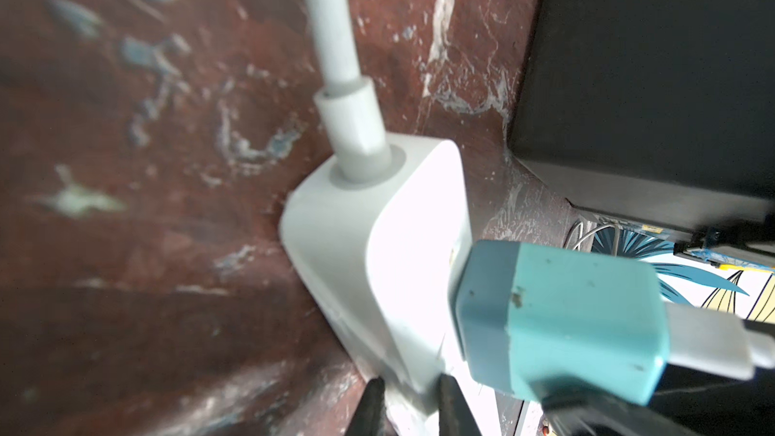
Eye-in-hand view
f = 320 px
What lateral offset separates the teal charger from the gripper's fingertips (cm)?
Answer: right: 3.5
